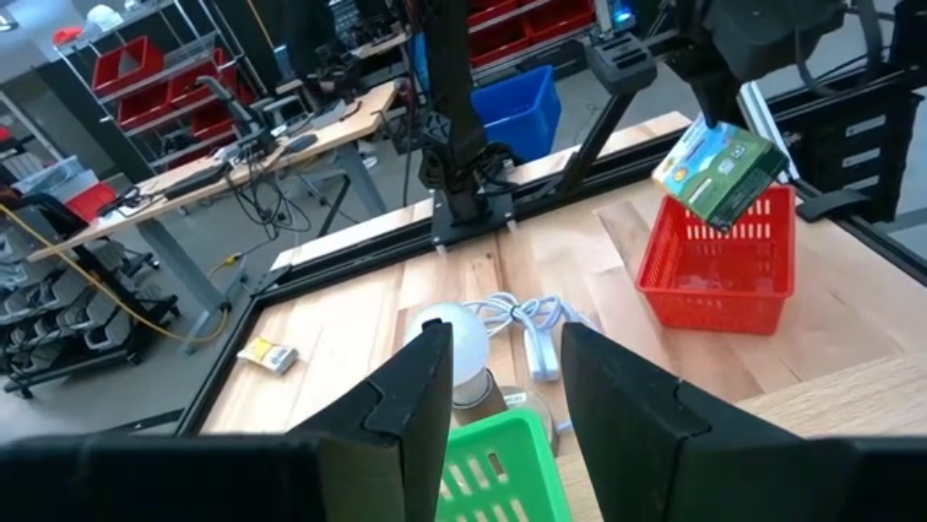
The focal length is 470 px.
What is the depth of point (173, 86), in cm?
424.1
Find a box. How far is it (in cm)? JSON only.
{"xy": [722, 164], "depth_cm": 37.7}
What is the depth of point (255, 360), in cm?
60.6
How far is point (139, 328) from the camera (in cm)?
273.6
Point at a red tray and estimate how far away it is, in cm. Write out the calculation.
Location: (142, 55)
Opposite edges: (91, 81), (158, 50)
Size in the image = sqrt((158 - 91)^2 + (81 - 50)^2) = 74 px
Actual size ≈ 66.0 cm
Depth = focal length * actual size / size in the image = 470 * 66.0 / 74 = 419.2 cm
